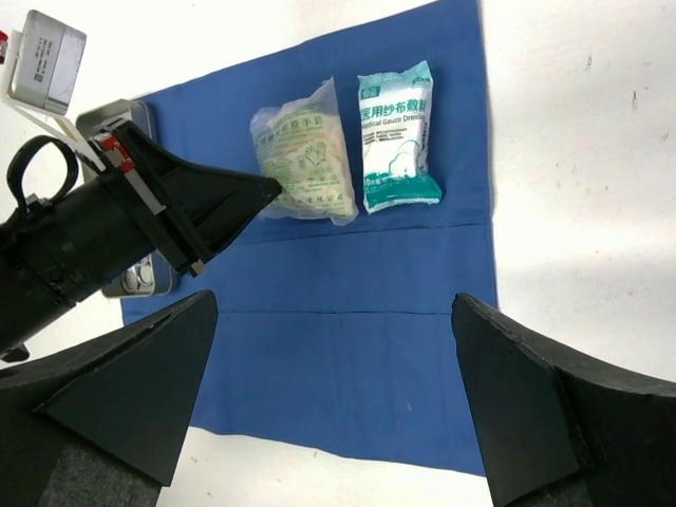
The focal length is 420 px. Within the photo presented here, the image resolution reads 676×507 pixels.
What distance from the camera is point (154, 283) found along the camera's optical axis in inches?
16.36

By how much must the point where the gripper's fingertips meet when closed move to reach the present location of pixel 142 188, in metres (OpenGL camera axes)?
(-0.110, 0.054, -0.084)

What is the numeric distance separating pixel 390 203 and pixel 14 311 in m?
0.24

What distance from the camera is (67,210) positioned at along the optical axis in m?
0.23

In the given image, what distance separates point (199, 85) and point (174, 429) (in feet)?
1.21

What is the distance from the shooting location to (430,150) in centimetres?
31.1

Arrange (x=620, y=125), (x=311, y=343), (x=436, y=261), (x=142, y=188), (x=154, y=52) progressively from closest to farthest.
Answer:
1. (x=142, y=188)
2. (x=620, y=125)
3. (x=436, y=261)
4. (x=311, y=343)
5. (x=154, y=52)

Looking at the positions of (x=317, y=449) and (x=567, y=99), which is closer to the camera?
(x=567, y=99)

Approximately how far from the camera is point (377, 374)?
0.35 metres

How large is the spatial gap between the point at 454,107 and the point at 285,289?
0.691ft

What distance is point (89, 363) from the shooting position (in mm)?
82

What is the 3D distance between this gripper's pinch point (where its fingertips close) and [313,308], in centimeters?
22.6

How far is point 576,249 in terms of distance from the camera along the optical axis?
0.28 metres

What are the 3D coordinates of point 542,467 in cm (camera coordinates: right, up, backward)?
(3.8, -4.2, -8.0)

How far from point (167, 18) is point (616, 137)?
16.31 inches

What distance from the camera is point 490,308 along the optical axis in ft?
0.40

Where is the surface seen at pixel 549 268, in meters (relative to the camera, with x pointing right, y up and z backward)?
(0.142, -0.012, -0.287)

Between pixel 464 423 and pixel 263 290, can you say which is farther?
pixel 263 290

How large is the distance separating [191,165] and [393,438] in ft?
0.88

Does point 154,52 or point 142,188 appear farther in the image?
point 154,52

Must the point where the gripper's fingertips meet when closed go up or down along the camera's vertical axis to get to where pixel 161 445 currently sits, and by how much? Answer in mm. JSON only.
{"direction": "down", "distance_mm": 32}

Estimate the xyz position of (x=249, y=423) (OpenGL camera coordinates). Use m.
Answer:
(-0.097, -0.174, -0.418)

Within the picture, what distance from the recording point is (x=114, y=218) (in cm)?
23.8

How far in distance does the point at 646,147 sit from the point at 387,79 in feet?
0.58

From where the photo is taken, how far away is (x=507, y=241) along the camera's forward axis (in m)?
0.30

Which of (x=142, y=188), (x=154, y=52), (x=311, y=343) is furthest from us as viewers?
(x=154, y=52)

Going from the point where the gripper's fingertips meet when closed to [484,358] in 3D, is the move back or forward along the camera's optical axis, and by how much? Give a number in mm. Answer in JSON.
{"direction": "back", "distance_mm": 36}
